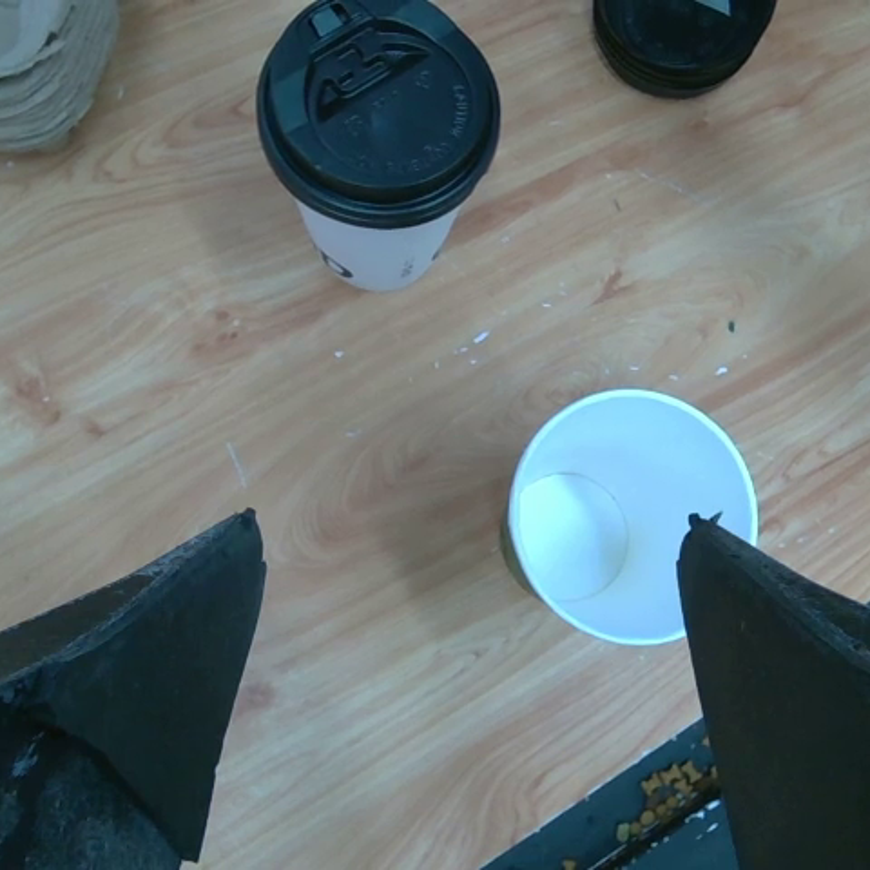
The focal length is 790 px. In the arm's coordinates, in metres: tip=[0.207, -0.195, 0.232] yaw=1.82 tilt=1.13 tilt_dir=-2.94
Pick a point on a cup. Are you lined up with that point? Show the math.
Cup: at (376, 91)
Where the gripper would land if it went straight down: (417, 593)
Offset right in the image ≈ -0.026 m
Offset up in the image ≈ 0.171 m
Image right, in the arm's axes = (cos(yaw), sin(yaw)) = (cos(1.82), sin(1.82)) = (-0.247, 0.969)
Image up, in the arm's axes = (-sin(yaw), cos(yaw)) = (-0.969, -0.247)
Move = offset right · image right + offset up · image up = -0.026 · (-0.247, 0.969) + 0.171 · (-0.969, -0.247) = (-0.159, -0.067) m
New position = tip + move = (0.207, -0.195) + (-0.159, -0.067) = (0.048, -0.262) m
Length of the move = √((-0.159)² + (-0.067)²) = 0.173 m
Lined up (within 0.02 m)? 0.173 ≥ 0.02, so no
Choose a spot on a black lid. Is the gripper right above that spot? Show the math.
Black lid: at (675, 44)
Where the gripper would land if it went straight down: (417, 593)
Offset right in the image ≈ 0.121 m
Offset up in the image ≈ 0.279 m
Image right, in the arm's axes = (cos(yaw), sin(yaw)) = (cos(1.82), sin(1.82)) = (-0.247, 0.969)
Image up, in the arm's axes = (-sin(yaw), cos(yaw)) = (-0.969, -0.247)
Move = offset right · image right + offset up · image up = 0.121 · (-0.247, 0.969) + 0.279 · (-0.969, -0.247) = (-0.300, 0.048) m
New position = tip + move = (0.207, -0.195) + (-0.300, 0.048) = (-0.093, -0.147) m
Length of the move = √((-0.300)² + 0.048²) = 0.304 m
Lined up (within 0.02 m)? 0.304 ≥ 0.02, so no
